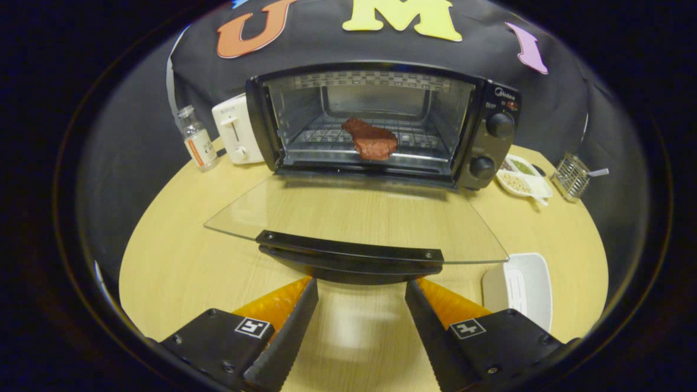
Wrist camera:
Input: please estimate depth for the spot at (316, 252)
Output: 0.122 m
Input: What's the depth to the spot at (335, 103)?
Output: 0.411 m
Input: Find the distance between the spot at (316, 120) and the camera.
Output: 0.380 m
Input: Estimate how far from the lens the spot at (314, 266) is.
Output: 0.123 m
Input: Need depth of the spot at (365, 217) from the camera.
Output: 0.244 m
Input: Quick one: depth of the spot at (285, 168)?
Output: 0.283 m
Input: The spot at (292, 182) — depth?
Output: 0.319 m
